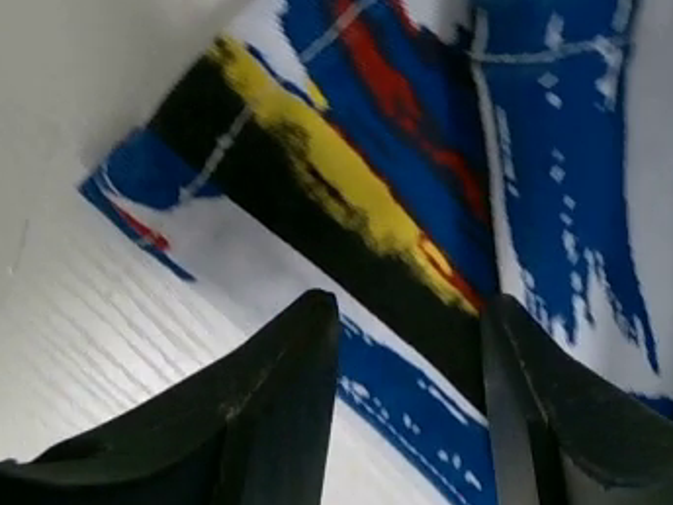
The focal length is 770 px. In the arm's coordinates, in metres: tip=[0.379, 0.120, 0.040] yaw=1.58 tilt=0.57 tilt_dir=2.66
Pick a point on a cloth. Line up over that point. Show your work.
Cloth: pixel (507, 85)
Spot straight below the gripper: (381, 258)
Error right in the picture ≈ 0.023 m
Error up in the picture ≈ 0.040 m
Picture right, in the arm's axes = (cos(yaw), sin(yaw)) = (cos(1.58), sin(1.58)) = (-0.009, 1.000)
Picture up, in the arm's axes = (-sin(yaw), cos(yaw)) = (-1.000, -0.009)
Move = error right × picture right + error up × picture up = 0.023 × (-0.009, 1.000) + 0.040 × (-1.000, -0.009) = (-0.040, 0.023) m
Target = tip + move = (0.379, 0.120) + (-0.040, 0.023) = (0.339, 0.143) m
Distance to move = √((-0.040)² + 0.023²) = 0.046 m
Already lined up (within 0.02 m)? 0.046 ≥ 0.02, so no
